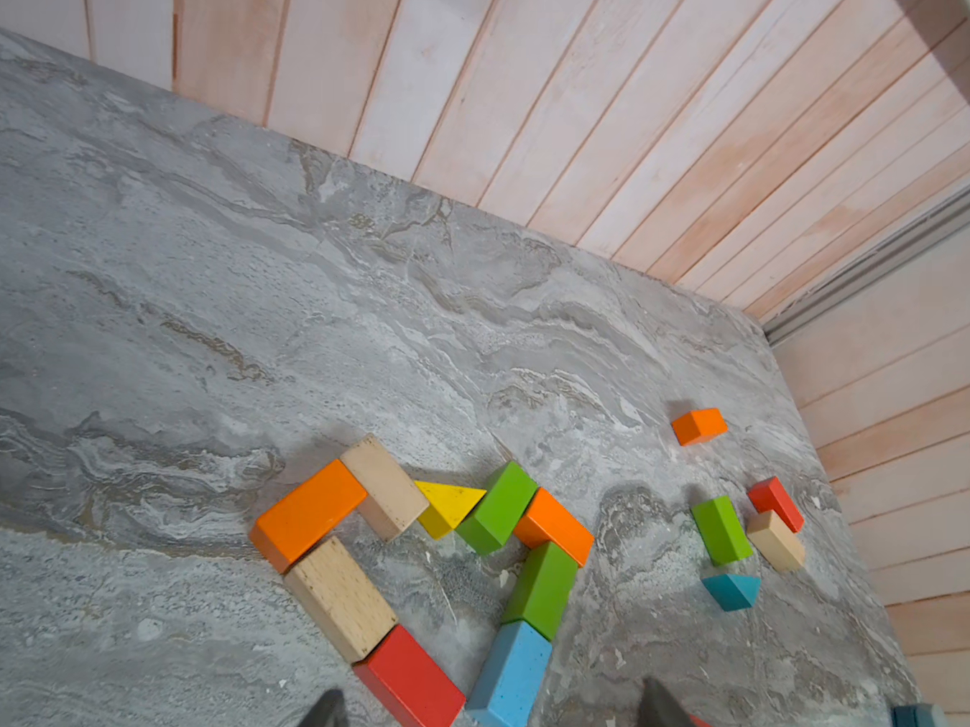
Is the blue block at <517, 659> within a radius of 20 inches around the gripper fingertips? (yes/no)
Yes.
How far forward is the red block at <417, 692>, measured from the fingertips along where the gripper points (inches)? Reply in plain English.
About 4.5 inches along the axis.
left or right of the gripper, the red block at <417, 692>? Reply in plain English.
Left, that's it.
